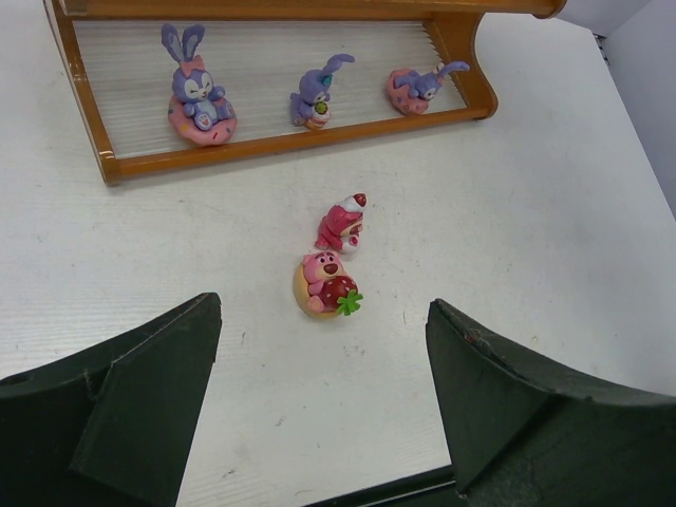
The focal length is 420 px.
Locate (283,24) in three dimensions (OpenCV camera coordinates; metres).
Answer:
(-0.063, -0.280, 0.493)

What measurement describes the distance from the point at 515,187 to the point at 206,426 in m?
0.48

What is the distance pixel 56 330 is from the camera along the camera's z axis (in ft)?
0.99

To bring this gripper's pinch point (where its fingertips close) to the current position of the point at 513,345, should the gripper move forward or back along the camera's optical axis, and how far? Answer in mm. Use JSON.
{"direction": "back", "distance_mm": 51}

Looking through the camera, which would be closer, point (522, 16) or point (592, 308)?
point (592, 308)

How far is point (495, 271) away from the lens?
1.635 feet

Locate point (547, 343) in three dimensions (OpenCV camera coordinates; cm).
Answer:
(25.3, 10.2, 49.3)

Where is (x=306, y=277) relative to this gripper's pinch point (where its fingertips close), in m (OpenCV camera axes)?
(-0.021, 0.000, 0.222)

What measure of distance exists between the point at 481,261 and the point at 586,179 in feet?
0.97

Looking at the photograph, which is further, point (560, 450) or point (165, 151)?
point (165, 151)

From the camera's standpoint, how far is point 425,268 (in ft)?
1.50

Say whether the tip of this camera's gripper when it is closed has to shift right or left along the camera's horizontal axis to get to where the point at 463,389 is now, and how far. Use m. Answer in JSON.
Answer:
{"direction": "right", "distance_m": 0.037}

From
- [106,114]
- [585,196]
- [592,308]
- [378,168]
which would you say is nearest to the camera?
[106,114]

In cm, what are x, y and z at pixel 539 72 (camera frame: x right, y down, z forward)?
(34.5, -31.6, 69.7)

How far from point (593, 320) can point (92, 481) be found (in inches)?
23.69

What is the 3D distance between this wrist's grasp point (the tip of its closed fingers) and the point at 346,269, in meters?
0.27

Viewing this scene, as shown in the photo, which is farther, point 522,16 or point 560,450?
point 522,16

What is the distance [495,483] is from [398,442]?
12.60 inches

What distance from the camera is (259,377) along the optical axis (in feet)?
1.15

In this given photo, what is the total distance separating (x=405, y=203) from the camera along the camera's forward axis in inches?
18.83

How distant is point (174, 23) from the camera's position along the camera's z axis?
432 mm

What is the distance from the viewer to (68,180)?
1.119ft

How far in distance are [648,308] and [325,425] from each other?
1.714ft

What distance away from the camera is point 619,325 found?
556 mm

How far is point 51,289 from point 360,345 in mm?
261

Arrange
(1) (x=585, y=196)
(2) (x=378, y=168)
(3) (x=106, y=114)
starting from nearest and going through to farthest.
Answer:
1. (3) (x=106, y=114)
2. (2) (x=378, y=168)
3. (1) (x=585, y=196)

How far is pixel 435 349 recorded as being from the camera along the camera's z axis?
0.441ft
